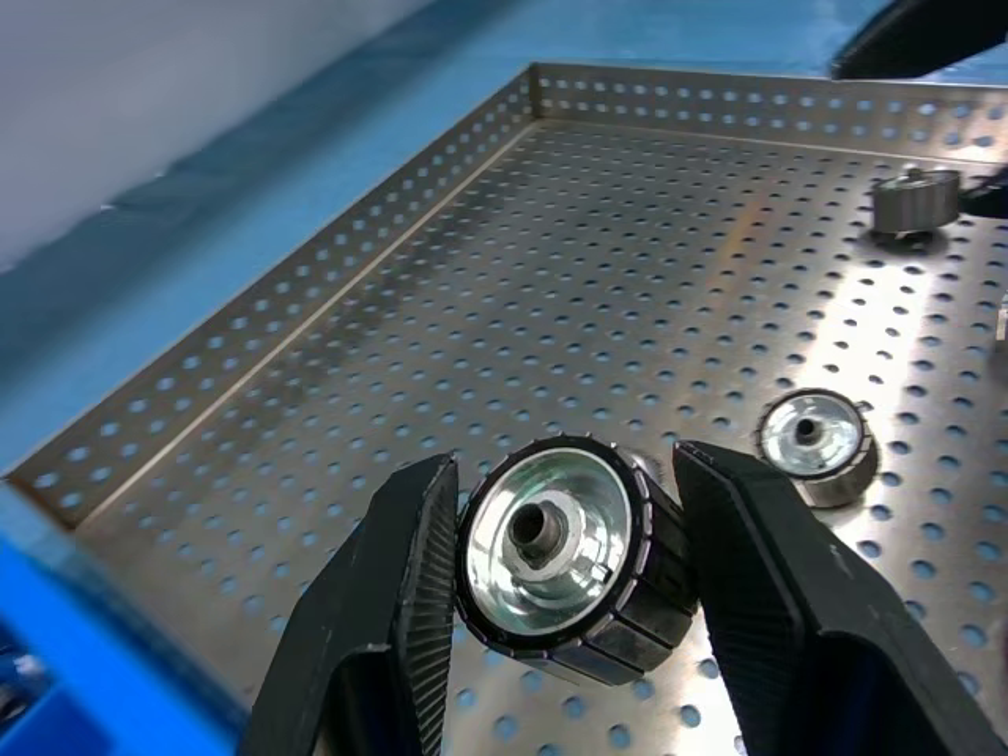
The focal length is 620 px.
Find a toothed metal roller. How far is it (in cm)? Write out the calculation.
Location: (575, 581)
Edges: (537, 666), (623, 451)
Span in pixels = sqrt((623 - 537)**2 + (666 - 451)**2) = 232 px
Actual span ~ 3.4 cm
Distance from the camera = focal length * actual span / span in pixels = 620 * 3.4 / 232 = 9.1 cm
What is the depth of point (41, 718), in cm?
17.2
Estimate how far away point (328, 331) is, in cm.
32.2
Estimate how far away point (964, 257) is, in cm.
27.8
